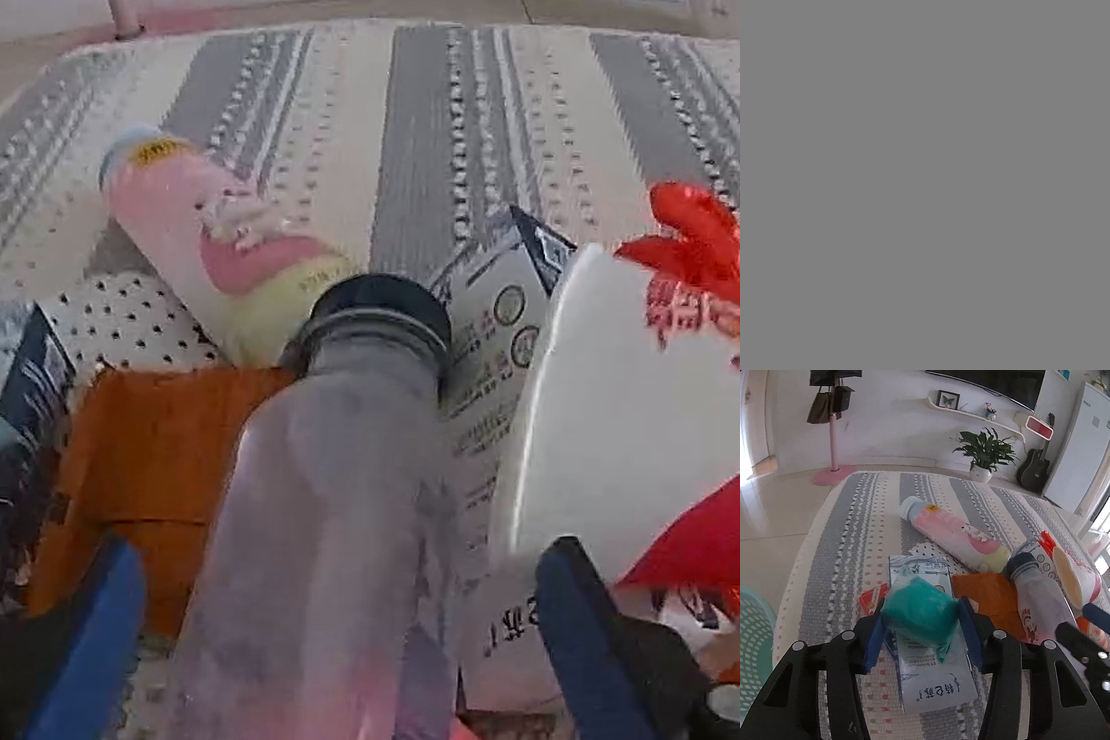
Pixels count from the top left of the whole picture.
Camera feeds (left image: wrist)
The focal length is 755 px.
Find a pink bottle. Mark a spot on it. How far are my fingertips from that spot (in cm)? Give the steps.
Where the fingertips would meet: pixel (352, 579), depth ~ 12.9 cm
Pink bottle: pixel (216, 252), depth ~ 24.2 cm
Forward = object depth - fingertip depth = 24.2 - 12.9 = 11.3 cm
Right of the fingertips ~ -4.4 cm
Down from the fingertips ~ -7.6 cm
Straight-line distance = sqrt(forward**2 + right**2 + down**2) = sqrt(11.3**2 + (-4.4)**2 + (-7.6)**2) = 14.3 cm
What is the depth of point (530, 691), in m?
0.157
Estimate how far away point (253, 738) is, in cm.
10.6
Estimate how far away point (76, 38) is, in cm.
155.0
